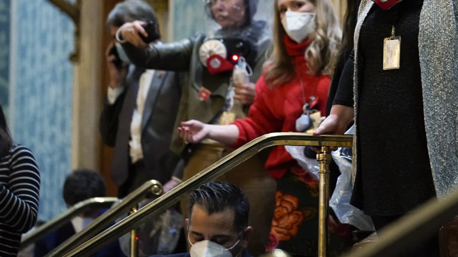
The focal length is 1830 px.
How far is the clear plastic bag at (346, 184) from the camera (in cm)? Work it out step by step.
Edges: (338, 148), (361, 231)
True size ≈ 29.2 cm
Apparent size = √((361 − 338)² + (231 − 148)²) = 86 px
Distance = focal length × true size / apparent size = 1830 × 29.2 / 86 = 621.3 cm
